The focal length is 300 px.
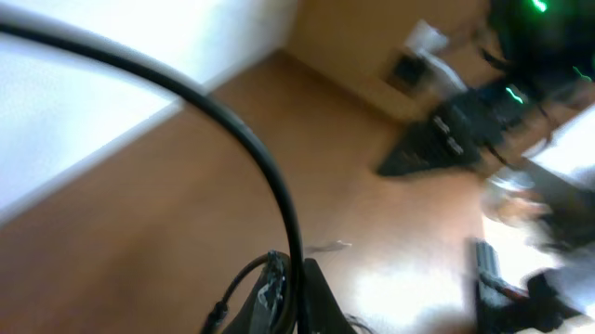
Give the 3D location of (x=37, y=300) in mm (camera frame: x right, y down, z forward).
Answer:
(-303, 155, 348)

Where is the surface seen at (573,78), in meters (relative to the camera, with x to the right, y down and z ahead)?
(0.236, -0.077, 0.257)

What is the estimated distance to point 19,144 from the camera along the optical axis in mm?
363

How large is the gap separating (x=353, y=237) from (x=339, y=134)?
0.31m

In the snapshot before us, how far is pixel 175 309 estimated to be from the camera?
396mm

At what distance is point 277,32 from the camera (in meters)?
0.94

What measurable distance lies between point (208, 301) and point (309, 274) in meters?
0.39

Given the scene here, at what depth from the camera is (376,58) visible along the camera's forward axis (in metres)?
0.92

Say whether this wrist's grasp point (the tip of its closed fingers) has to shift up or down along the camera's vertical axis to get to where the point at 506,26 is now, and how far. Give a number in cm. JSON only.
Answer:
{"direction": "up", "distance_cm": 15.4}

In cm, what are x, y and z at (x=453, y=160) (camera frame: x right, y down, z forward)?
(13.1, -0.6, 25.3)

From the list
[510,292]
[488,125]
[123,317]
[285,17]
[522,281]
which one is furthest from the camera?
[285,17]

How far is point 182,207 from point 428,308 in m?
0.47

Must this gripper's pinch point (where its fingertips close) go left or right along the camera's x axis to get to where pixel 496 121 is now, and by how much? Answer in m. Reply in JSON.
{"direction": "right", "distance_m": 0.174}

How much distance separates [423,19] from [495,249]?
2.051 ft

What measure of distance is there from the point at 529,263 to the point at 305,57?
2.851ft

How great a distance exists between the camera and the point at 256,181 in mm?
591

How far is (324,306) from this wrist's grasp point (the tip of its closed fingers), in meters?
0.03

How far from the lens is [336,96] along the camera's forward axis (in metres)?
0.93

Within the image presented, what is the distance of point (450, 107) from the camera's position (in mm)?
247

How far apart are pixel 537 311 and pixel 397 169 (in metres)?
0.44

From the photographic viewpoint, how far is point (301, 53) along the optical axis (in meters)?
1.00

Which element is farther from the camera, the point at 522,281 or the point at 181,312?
the point at 522,281

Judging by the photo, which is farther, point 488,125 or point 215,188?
point 215,188

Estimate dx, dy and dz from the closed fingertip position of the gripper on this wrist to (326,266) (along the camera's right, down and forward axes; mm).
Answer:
(51, 139, 431)

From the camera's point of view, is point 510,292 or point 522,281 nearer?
point 522,281

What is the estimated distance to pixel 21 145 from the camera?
1.203 ft

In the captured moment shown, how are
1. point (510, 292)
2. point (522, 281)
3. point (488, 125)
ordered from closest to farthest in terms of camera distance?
point (488, 125)
point (522, 281)
point (510, 292)
